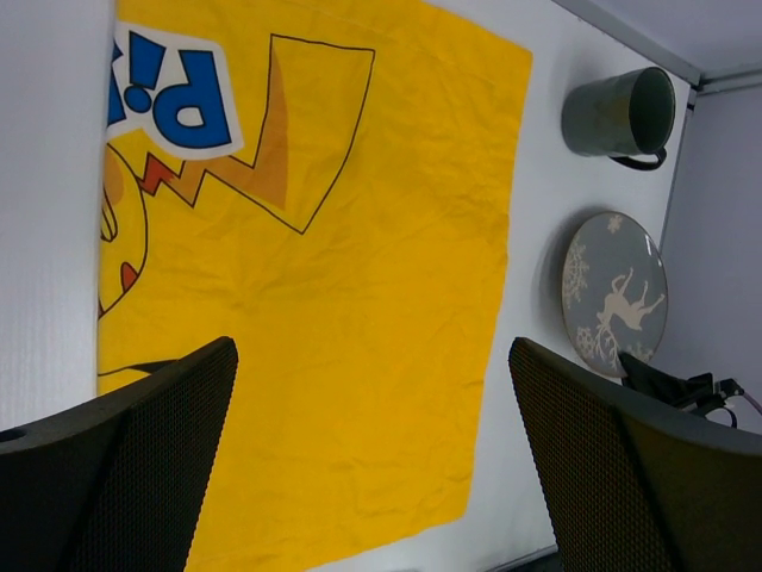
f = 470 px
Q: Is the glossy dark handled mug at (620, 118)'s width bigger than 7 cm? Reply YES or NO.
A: YES
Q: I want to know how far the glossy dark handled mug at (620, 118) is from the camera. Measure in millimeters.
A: It's about 490 mm away.
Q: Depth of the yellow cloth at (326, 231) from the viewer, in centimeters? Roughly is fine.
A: It's 40 cm away.
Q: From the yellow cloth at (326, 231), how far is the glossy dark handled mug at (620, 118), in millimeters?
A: The distance is about 339 mm.
